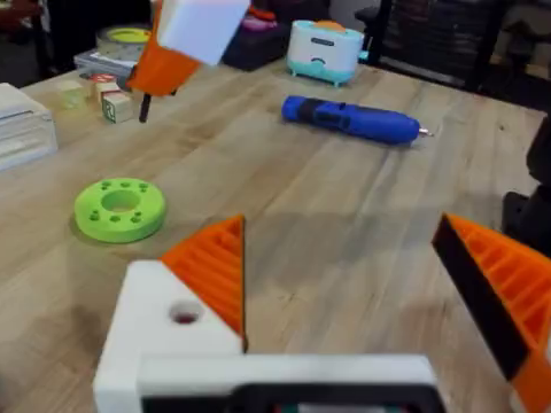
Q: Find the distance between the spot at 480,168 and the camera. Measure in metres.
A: The spot at 480,168 sits about 0.626 m away.
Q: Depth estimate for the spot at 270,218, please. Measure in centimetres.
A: 45.6 cm or so.
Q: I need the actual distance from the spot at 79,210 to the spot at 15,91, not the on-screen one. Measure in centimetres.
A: 22.4 cm
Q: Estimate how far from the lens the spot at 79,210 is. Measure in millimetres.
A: Somewhere near 390 mm.
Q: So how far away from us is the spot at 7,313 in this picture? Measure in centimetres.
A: 30.9 cm from the camera.
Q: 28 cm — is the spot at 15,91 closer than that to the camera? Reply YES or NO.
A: NO
